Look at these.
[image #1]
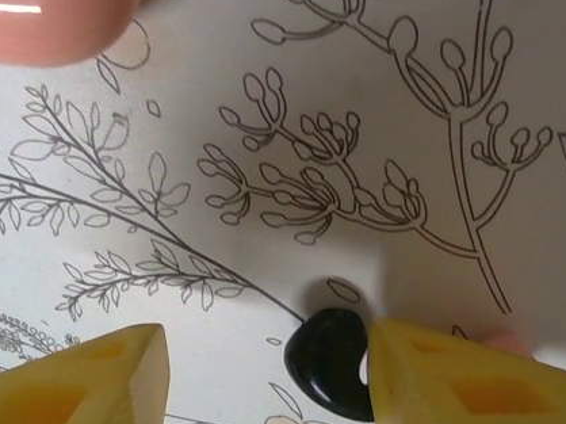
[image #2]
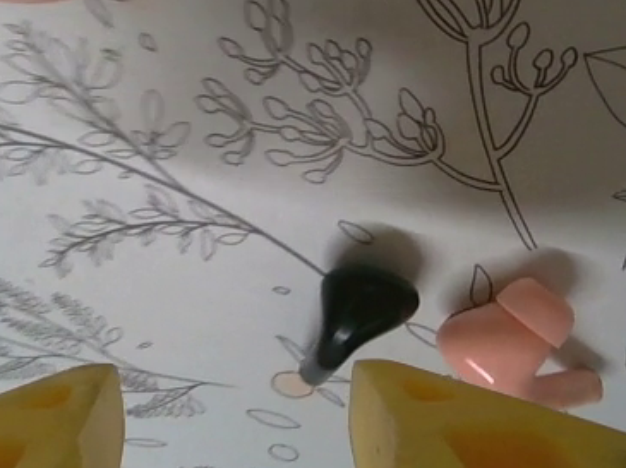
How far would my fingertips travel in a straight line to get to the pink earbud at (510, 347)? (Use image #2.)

2.0 inches

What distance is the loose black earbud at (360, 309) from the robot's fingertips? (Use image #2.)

1.2 inches

